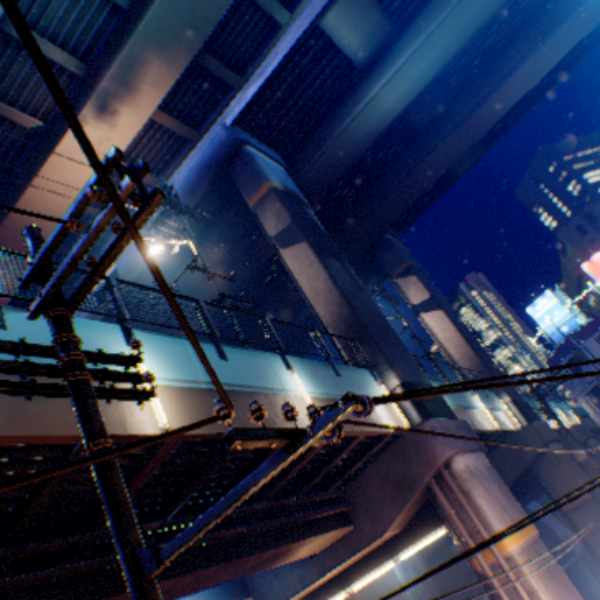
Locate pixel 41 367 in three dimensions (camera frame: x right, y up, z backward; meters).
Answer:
(-2.33, -0.63, -4.84)

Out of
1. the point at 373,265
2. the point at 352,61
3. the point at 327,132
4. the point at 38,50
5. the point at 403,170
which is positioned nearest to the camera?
the point at 38,50

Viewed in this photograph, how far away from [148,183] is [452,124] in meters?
17.6

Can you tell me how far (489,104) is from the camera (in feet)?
99.5

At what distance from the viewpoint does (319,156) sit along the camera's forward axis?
27.4 m

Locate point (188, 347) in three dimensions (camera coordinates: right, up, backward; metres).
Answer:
(-2.46, -1.10, -11.74)

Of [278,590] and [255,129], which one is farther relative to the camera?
[255,129]

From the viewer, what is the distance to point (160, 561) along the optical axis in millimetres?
3763

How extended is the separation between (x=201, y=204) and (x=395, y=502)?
16.2 metres

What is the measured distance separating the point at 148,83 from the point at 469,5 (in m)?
15.2

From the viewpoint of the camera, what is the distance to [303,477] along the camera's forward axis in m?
16.1

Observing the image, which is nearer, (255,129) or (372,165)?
(255,129)

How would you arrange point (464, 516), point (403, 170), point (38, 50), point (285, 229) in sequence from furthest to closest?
1. point (403, 170)
2. point (285, 229)
3. point (464, 516)
4. point (38, 50)

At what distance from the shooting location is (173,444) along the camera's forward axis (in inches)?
390

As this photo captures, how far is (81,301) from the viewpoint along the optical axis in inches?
213

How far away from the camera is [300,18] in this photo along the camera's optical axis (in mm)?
23930

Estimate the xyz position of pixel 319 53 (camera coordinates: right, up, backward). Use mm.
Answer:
(976, 11249, -24992)

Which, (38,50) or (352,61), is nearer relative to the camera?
(38,50)

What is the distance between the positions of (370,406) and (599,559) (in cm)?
2951

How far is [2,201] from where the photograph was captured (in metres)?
21.3

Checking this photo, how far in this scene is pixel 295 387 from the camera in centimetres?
1386

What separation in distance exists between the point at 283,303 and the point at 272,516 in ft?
72.0

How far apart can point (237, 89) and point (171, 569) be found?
1858 cm
